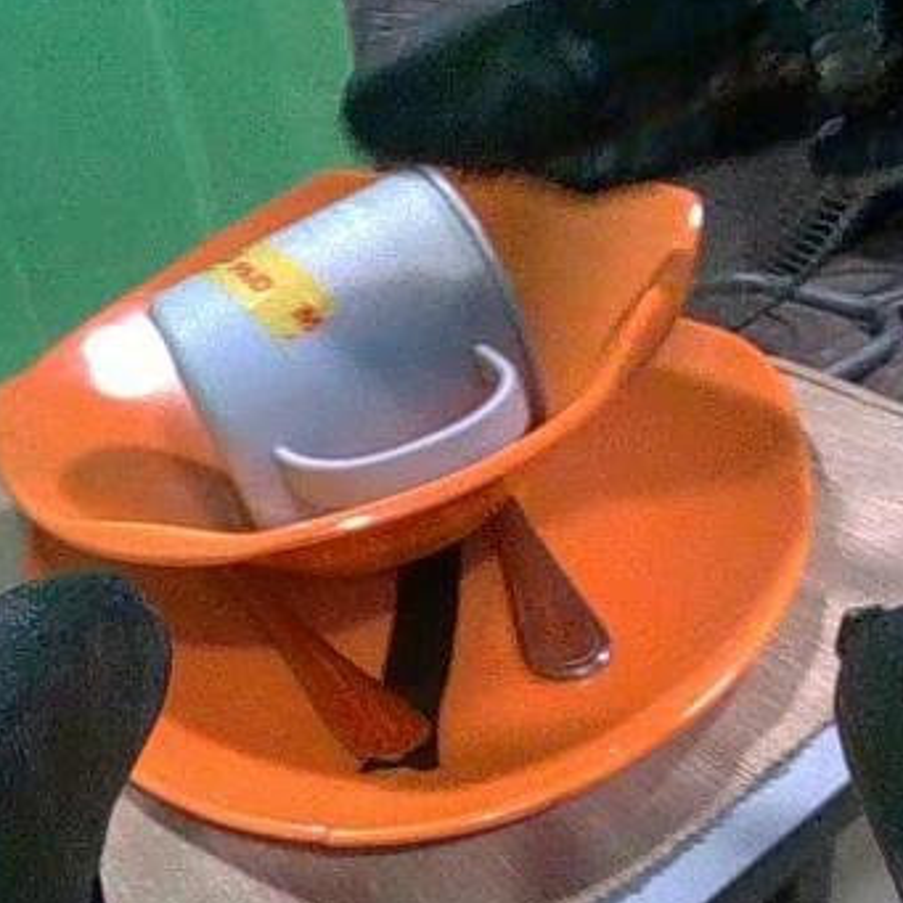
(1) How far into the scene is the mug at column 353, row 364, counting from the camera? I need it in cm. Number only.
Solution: 24.3
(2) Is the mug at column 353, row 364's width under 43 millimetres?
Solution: no
